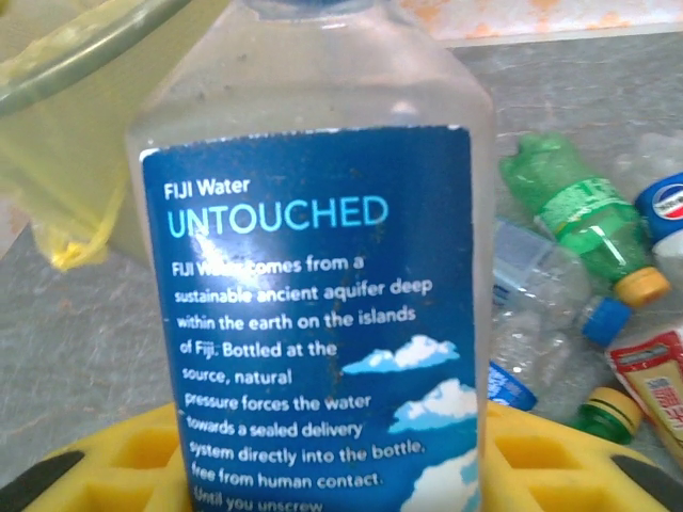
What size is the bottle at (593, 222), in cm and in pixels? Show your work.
Actual span ≈ 15.6 cm
Opposite edges: (518, 146), (663, 294)
Apparent span = √((663 − 518)² + (294 − 146)²) = 207 px
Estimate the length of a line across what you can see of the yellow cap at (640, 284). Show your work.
Actual span ≈ 2.1 cm
Opposite edges: (634, 272), (649, 302)
Apparent span = √((649 − 634)² + (302 − 272)²) = 34 px
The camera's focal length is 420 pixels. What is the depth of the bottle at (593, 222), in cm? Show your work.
Depth = focal length × actual span / apparent span = 420 × 15.6 / 207 = 31.7 cm
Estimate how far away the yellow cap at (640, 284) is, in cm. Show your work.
Depth = focal length × actual span / apparent span = 420 × 2.1 / 34 = 25.9 cm
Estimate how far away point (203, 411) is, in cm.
5.1
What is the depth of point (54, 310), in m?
0.496
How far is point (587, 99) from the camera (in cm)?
42.7
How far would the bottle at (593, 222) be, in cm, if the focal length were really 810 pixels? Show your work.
Depth = focal length × actual span / apparent span = 810 × 15.6 / 207 = 61.0 cm
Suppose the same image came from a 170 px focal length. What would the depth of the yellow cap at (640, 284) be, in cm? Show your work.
Depth = focal length × actual span / apparent span = 170 × 2.1 / 34 = 10.5 cm
